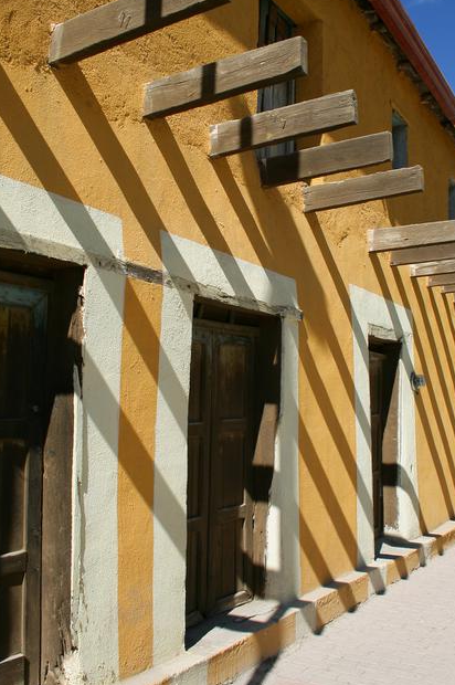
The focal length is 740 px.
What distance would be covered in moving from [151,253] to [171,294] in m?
0.27

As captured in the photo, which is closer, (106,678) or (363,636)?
(106,678)

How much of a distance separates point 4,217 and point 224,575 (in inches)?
116

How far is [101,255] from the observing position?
3.64 meters

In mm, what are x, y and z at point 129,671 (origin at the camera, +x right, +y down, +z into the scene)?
(-481, 1620, 3718)

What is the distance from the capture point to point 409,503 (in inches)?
310

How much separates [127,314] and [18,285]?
591 mm

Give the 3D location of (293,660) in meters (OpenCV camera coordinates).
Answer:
(0.42, 2.03, 4.79)

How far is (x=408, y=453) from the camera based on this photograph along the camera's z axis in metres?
7.90

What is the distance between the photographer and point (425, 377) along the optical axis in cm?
861

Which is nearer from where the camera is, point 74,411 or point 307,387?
point 74,411

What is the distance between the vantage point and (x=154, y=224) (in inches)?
159

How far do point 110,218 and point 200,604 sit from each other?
8.31 feet

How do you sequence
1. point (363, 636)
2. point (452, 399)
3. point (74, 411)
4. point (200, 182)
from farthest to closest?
point (452, 399), point (363, 636), point (200, 182), point (74, 411)

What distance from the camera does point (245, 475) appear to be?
5.27 m

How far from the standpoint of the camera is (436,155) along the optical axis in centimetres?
935

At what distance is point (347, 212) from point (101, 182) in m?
3.39

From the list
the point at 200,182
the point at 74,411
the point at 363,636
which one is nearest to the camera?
the point at 74,411

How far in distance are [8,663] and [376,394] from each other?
5.23 metres

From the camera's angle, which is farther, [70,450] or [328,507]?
[328,507]

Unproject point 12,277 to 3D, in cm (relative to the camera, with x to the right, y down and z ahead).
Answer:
(-99, -30, 342)

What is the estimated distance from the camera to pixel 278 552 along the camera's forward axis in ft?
16.9

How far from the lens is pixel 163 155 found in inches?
165
